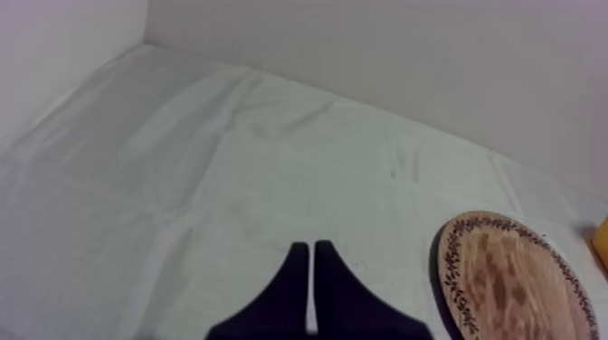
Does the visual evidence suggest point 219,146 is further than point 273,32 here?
No

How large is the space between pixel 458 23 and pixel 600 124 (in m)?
0.450

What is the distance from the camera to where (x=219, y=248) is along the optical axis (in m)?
0.328

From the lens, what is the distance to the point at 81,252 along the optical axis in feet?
0.910

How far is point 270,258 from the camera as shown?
33.3 centimetres

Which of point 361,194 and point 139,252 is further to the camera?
point 361,194

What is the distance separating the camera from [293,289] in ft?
0.281

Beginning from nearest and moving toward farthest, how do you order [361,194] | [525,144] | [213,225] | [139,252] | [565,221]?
1. [139,252]
2. [213,225]
3. [361,194]
4. [565,221]
5. [525,144]

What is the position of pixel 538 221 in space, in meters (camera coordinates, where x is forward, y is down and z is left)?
(0.519, 0.088, -0.420)

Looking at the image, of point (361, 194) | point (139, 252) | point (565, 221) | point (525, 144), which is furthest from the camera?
point (525, 144)

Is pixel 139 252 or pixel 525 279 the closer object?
pixel 139 252

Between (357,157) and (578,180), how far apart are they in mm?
646

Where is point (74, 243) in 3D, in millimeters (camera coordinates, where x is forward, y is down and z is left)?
(281, 69, 222)

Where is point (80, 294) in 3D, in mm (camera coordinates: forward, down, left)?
(247, 106, 194)

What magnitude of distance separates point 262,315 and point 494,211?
0.541 meters

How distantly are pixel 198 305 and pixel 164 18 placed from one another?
23.11 inches

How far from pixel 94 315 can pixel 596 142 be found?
99.3 centimetres

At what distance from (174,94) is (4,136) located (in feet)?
0.901

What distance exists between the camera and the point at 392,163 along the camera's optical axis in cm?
52.8

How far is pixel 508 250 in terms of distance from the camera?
422 millimetres

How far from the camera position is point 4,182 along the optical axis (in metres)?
0.301

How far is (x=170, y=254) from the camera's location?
1.007ft

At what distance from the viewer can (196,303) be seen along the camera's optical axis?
0.276 m
